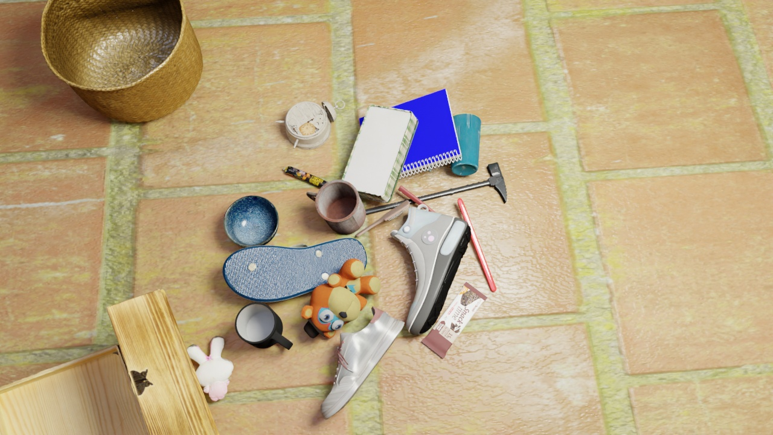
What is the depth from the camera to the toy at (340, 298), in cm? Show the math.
Edge pixels: (310, 337), (374, 276)
Physical size across the line of sight: about 17.6 cm
Size in the image = sqrt((374 - 310)^2 + (337 - 276)^2) = 88 px
Focal length: about 550 px
Distance = focal length * physical size / size in the image = 550 * 17.6 / 88 = 110.0 cm
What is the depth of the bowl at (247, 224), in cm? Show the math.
Edge pixels: (223, 220), (278, 220)
Physical size across the line of sight: about 11.6 cm
Size in the image = 278 - 223 = 55 px
Distance = focal length * physical size / size in the image = 550 * 11.6 / 55 = 116.0 cm
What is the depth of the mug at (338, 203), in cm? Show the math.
Edge pixels: (329, 181), (352, 233)
Physical size across the line of sight: about 11.8 cm
Size in the image = sqrt((352 - 329)^2 + (233 - 181)^2) = 57 px
Distance = focal length * physical size / size in the image = 550 * 11.8 / 57 = 113.9 cm
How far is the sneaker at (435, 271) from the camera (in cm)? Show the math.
Edge pixels: (456, 217), (409, 332)
Physical size across the line of sight: about 25.7 cm
Size in the image = sqrt((456 - 409)^2 + (332 - 217)^2) = 124 px
Distance = focal length * physical size / size in the image = 550 * 25.7 / 124 = 114.0 cm
